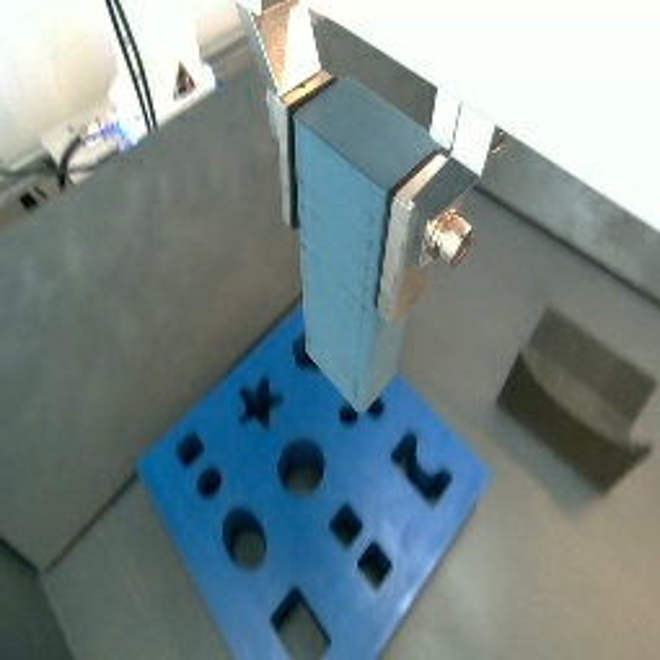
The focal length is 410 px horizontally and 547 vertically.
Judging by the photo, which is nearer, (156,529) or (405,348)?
(156,529)

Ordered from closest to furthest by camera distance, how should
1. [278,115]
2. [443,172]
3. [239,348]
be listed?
[443,172] → [278,115] → [239,348]

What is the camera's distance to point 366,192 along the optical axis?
0.381 feet

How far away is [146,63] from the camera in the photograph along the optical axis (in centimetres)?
54.4

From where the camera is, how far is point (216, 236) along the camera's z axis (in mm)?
450

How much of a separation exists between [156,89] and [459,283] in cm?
45.8

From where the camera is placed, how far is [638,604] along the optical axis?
0.35 meters

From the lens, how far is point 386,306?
0.13 m

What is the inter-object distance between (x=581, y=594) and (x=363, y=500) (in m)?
0.20

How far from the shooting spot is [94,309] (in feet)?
1.26

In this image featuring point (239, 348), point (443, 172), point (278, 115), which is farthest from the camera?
point (239, 348)

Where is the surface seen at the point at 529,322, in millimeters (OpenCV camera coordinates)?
(244, -7, 499)

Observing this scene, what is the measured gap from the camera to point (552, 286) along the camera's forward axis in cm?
52.7

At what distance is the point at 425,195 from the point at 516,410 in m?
0.37

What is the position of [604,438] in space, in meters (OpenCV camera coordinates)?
(0.245, 0.073, 0.363)

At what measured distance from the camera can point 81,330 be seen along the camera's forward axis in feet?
1.24

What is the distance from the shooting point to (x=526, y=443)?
42.3cm

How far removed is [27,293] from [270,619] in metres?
0.30

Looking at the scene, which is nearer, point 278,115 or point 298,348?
point 278,115

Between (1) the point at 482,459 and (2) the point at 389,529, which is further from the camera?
(1) the point at 482,459

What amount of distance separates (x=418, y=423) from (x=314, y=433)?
0.10m

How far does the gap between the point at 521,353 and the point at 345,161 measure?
336 millimetres

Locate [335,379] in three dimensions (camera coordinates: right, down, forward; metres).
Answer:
(0.002, 0.017, 0.192)
